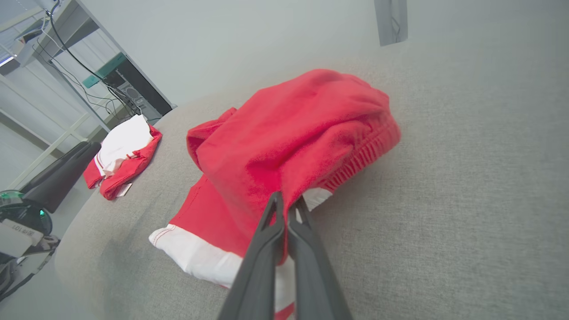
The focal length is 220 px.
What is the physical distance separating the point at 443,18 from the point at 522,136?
525 millimetres

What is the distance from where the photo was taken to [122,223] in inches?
13.06

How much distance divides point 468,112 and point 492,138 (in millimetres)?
35

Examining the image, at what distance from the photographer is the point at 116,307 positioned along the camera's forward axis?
0.827 ft

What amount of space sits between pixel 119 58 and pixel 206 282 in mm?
1906

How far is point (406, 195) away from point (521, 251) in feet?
0.232

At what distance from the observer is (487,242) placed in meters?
0.131

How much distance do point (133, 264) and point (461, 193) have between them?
35.4cm

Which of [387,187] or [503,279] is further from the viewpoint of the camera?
[387,187]

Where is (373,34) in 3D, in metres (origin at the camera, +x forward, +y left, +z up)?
(0.576, -0.235, 0.380)

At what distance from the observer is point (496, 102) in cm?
18.4

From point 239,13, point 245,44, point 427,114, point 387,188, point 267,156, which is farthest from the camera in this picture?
point 245,44

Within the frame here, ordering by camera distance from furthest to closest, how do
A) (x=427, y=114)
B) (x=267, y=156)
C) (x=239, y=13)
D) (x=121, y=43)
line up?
(x=121, y=43) > (x=239, y=13) > (x=427, y=114) > (x=267, y=156)

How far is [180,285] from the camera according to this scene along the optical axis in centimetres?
22.1

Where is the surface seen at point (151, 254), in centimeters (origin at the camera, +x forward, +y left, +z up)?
(26.4, 16.3, -9.5)

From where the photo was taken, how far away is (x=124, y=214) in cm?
34.2

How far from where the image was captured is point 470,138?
0.173 metres

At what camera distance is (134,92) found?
5.221ft

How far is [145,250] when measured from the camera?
274 mm

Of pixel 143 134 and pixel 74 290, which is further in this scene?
pixel 143 134

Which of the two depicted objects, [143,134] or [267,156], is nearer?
[267,156]

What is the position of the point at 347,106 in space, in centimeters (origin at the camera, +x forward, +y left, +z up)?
(11.8, -3.3, 3.8)

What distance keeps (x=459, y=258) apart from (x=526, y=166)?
8.3cm
